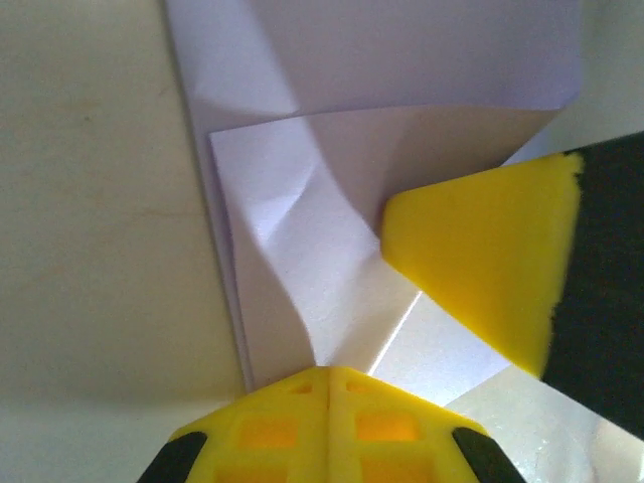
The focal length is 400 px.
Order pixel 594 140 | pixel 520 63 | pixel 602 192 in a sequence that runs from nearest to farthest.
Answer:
pixel 602 192 < pixel 520 63 < pixel 594 140

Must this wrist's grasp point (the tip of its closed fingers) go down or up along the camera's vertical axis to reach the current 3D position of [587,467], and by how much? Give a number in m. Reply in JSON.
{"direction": "down", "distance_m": 0.100}

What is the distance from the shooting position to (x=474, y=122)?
9.6 cm

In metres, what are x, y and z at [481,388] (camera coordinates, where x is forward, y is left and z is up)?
(0.138, -0.056, -0.052)

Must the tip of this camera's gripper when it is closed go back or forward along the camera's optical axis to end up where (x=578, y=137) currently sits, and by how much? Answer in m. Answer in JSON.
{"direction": "forward", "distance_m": 0.028}

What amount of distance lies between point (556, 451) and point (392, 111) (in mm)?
205

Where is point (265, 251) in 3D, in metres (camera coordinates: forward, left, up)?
(0.076, 0.011, -0.002)

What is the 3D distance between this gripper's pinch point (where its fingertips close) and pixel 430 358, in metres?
0.04

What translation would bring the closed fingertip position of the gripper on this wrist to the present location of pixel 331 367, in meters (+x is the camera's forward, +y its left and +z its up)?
(-0.004, 0.000, 0.006)

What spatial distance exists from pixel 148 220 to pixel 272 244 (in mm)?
23

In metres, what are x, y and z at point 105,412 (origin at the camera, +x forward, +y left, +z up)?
(0.070, 0.039, -0.030)

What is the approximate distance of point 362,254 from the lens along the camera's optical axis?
0.294ft

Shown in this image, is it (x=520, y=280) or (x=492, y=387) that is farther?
(x=492, y=387)

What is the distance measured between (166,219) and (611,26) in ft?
0.43

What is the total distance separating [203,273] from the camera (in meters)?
0.07

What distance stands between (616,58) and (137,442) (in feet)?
0.53

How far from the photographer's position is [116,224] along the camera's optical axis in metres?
0.06

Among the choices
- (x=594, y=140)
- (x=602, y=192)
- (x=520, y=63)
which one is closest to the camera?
(x=602, y=192)

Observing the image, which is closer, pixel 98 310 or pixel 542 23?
pixel 98 310

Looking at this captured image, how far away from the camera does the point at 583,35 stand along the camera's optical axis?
0.352ft

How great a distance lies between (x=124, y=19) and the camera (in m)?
0.05

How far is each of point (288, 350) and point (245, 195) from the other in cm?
3.7

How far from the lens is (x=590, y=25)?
0.11 m

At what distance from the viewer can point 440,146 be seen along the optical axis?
0.09m

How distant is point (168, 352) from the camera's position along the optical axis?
2.85 inches

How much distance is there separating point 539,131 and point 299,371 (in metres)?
0.09

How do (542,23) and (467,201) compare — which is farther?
(542,23)
